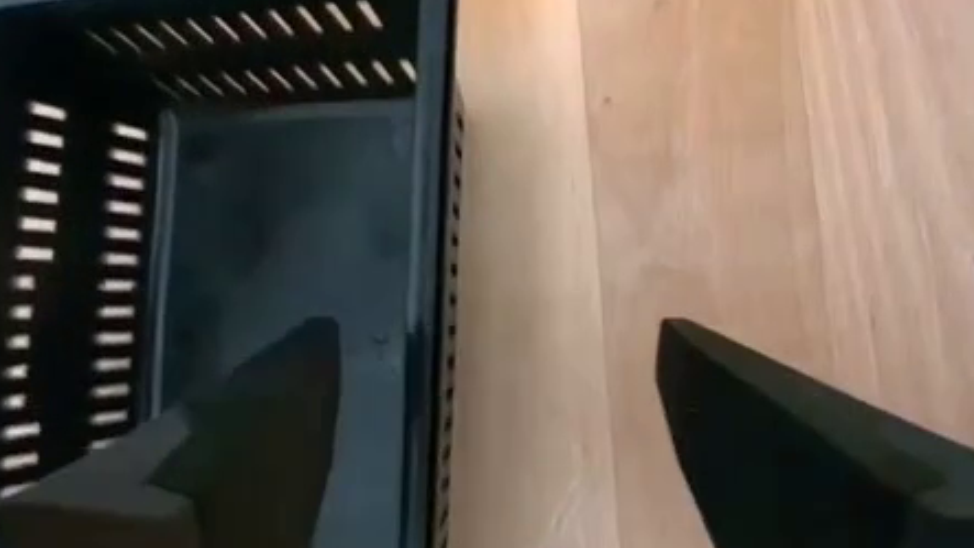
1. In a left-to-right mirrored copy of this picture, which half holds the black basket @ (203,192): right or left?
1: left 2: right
2
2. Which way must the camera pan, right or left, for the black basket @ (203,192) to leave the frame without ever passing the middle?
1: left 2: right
2
